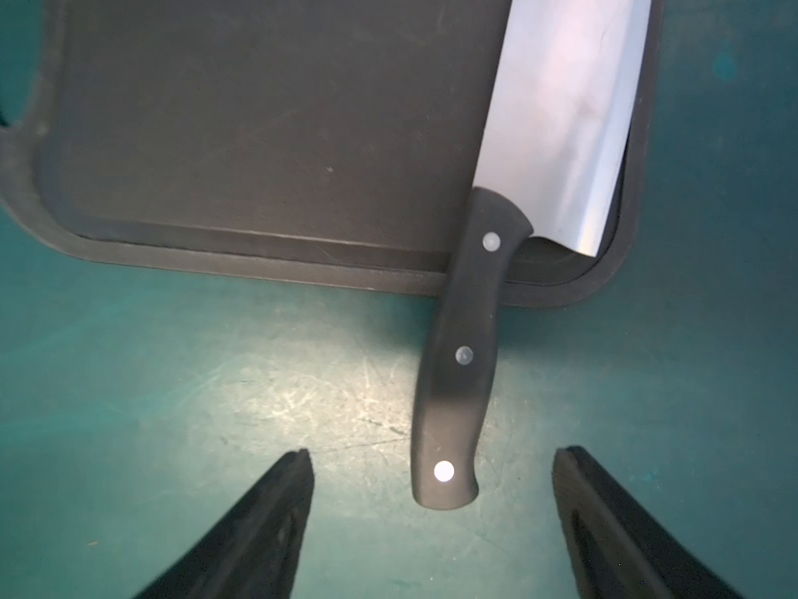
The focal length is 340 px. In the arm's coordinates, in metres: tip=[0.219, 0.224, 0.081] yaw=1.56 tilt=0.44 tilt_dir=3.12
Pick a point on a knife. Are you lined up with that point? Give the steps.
Knife: at (486, 243)
Going straight down, the gripper lands at: (433, 419)
Offset right in the image ≈ 0.022 m
Offset up in the image ≈ 0.070 m
Image right, in the arm's axes = (cos(yaw), sin(yaw)) = (cos(1.56), sin(1.56)) = (0.011, 1.000)
Image up, in the arm's axes = (-sin(yaw), cos(yaw)) = (-1.000, 0.011)
Move = offset right * image right + offset up * image up = 0.022 * (0.011, 1.000) + 0.070 * (-1.000, 0.011) = (-0.070, 0.023) m
Goal = tip + move = (0.219, 0.224) + (-0.070, 0.023) = (0.149, 0.247) m
Distance to move = sqrt((-0.070)^2 + 0.023^2) = 0.074 m
Lined up (within 0.02 m)? 0.074 >= 0.02, so no
